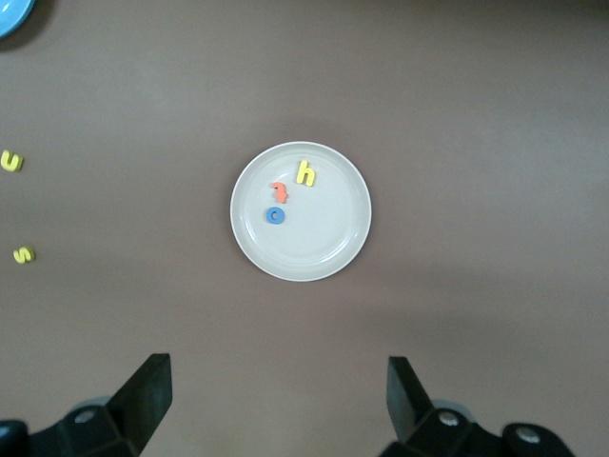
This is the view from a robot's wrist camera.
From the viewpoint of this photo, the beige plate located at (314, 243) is 55 cm away.
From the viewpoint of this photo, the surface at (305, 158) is 52 cm away.
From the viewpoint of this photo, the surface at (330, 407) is 59 cm away.
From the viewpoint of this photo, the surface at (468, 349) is 57 cm away.
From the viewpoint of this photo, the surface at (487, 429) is 59 cm away.
